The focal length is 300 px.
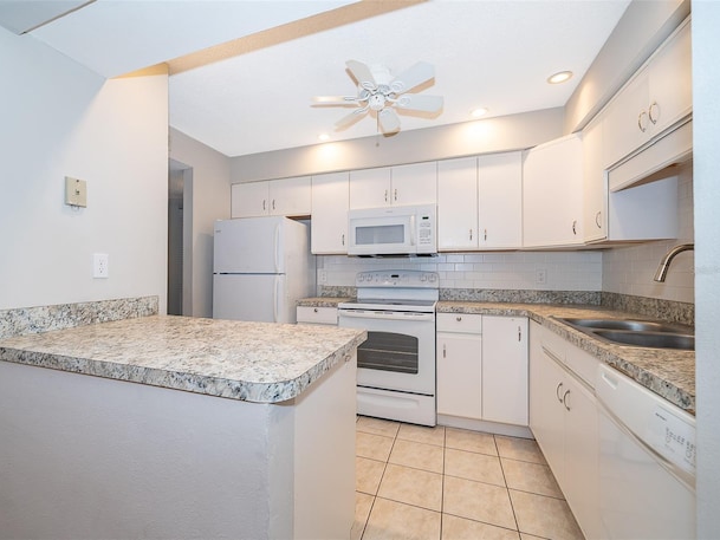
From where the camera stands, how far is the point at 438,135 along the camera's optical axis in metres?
2.57

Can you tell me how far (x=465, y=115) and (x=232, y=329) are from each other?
2.30 meters

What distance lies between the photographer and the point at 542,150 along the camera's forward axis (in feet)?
7.37

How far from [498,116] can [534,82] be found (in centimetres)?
44

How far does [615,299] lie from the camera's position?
2.21 meters

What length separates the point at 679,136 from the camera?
1137mm

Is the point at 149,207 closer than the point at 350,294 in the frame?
Yes

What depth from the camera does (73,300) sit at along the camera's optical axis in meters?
1.26

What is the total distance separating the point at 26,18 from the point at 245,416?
1.54m

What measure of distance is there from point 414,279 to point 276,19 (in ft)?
7.07

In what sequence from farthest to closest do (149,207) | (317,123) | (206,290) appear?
1. (206,290)
2. (317,123)
3. (149,207)

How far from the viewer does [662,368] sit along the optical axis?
0.85m

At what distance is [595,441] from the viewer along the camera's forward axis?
45.1 inches

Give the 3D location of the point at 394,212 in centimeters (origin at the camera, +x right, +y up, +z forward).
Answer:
(29, 50, 260)

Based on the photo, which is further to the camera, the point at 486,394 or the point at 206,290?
the point at 206,290

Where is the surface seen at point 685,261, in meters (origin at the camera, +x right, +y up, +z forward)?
(1.57, 0.04, 1.49)

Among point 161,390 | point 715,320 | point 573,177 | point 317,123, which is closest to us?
point 715,320

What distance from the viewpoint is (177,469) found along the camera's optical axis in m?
0.73

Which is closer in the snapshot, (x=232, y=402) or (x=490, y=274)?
(x=232, y=402)

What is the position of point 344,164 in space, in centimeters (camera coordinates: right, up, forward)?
(-15, 98, 283)

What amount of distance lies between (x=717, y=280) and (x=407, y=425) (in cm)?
216

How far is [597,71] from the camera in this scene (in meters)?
1.71

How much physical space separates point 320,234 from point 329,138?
889 millimetres
